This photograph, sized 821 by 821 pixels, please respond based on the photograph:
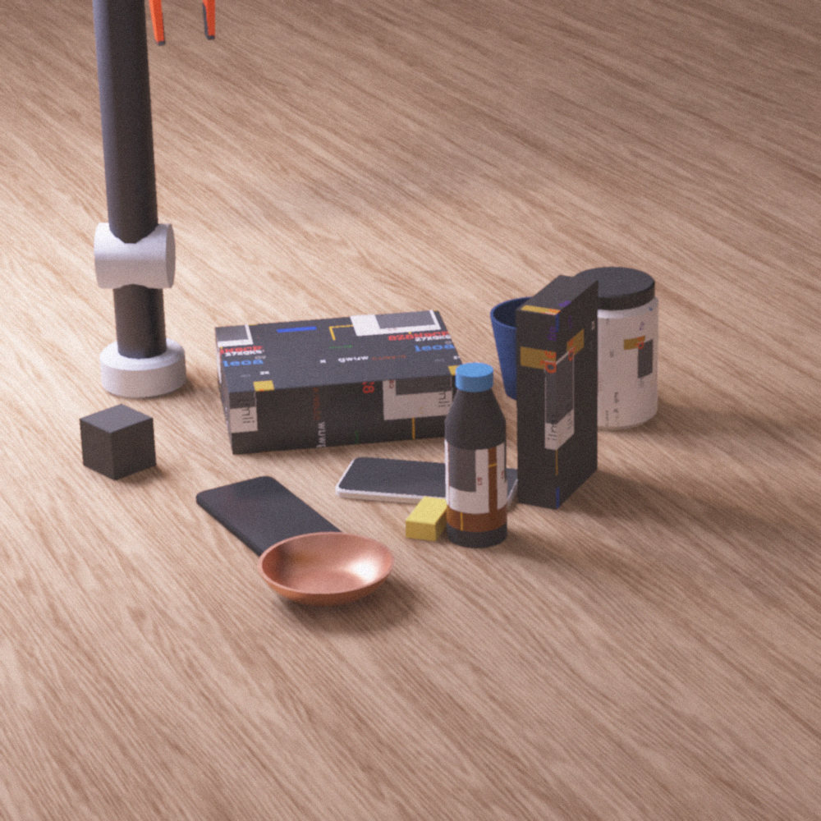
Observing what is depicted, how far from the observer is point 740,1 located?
369.1cm

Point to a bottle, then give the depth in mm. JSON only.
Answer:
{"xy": [475, 461], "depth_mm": 2041}

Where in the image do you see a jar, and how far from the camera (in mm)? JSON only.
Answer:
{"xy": [626, 346], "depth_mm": 2248}

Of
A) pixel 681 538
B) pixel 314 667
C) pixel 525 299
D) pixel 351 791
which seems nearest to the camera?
pixel 351 791

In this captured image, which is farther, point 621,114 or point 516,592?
point 621,114

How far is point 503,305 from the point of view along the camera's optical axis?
2368 mm

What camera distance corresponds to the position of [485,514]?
2.061 meters

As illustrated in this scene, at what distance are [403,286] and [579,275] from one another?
0.390 m

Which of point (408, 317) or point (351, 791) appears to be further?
point (408, 317)

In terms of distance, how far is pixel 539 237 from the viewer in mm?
2767

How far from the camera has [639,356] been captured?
225.7cm

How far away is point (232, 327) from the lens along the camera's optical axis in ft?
7.790

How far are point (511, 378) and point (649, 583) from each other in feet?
1.263

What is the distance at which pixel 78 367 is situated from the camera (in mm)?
2455

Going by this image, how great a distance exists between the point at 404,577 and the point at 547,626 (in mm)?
141

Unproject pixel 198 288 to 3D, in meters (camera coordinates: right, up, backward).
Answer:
(-0.221, 0.127, -2.648)

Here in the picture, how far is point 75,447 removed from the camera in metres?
2.279

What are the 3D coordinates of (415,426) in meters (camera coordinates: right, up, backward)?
(0.005, -0.014, -2.271)

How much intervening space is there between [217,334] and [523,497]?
0.377m
